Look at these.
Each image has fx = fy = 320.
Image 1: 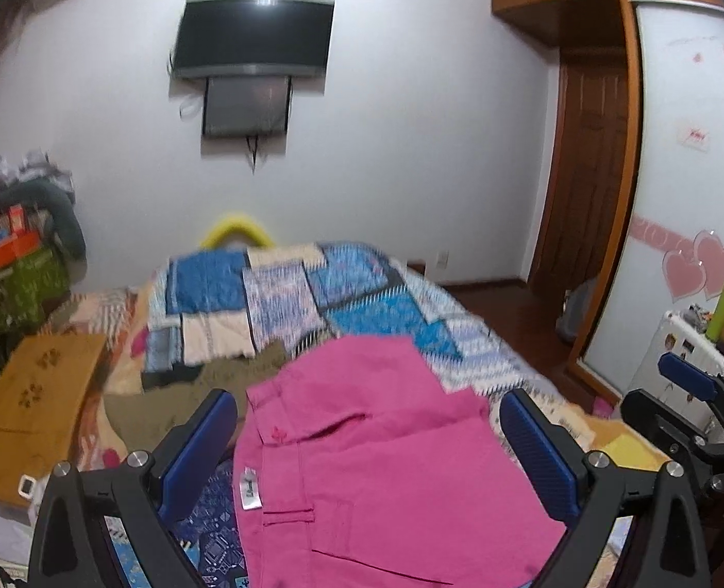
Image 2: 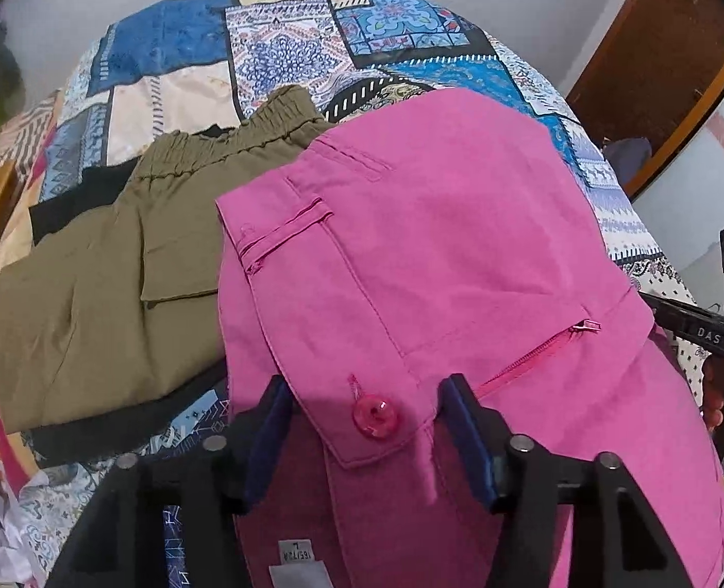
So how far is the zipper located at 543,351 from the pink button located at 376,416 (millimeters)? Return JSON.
{"answer_mm": 73}
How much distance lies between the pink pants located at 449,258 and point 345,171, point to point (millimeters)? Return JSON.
{"answer_mm": 72}
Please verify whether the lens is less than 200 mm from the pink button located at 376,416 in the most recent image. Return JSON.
{"answer": true}
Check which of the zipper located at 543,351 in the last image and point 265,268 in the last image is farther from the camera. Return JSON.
{"answer": "point 265,268 in the last image"}
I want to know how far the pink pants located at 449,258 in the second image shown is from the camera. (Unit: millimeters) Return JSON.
{"answer_mm": 133}
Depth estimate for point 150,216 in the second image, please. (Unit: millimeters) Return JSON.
{"answer_mm": 189}
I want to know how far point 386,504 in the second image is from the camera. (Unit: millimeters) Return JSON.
{"answer_mm": 88}
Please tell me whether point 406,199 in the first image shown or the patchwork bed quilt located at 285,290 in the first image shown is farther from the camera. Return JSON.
{"answer": "point 406,199 in the first image shown"}
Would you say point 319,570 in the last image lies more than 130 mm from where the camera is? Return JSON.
{"answer": false}
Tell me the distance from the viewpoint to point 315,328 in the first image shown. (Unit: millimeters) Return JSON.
{"answer_mm": 631}
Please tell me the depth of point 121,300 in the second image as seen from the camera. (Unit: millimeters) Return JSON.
{"answer_mm": 157}
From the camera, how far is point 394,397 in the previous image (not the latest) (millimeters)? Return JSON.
{"answer_mm": 430}
